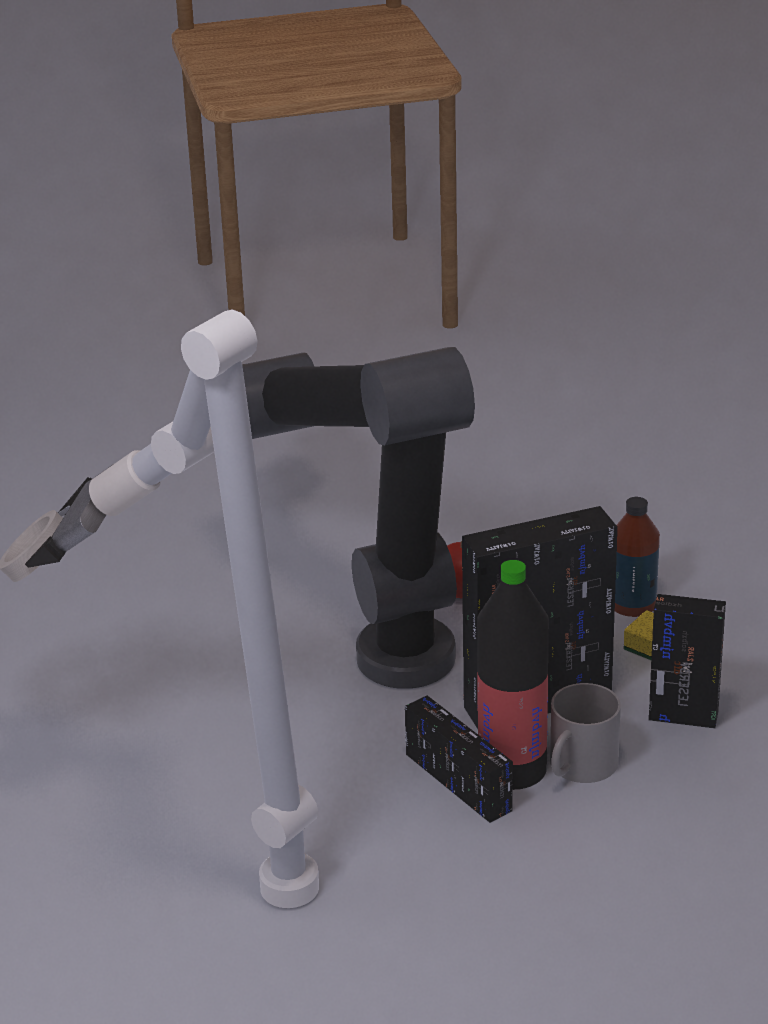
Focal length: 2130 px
| the box located at column 686, row 660 depth from viewpoint | 2.75 m |
| the bottle located at column 636, row 560 depth from viewpoint | 2.97 m |
| the point at column 465, row 681 depth from viewpoint | 2.82 m |
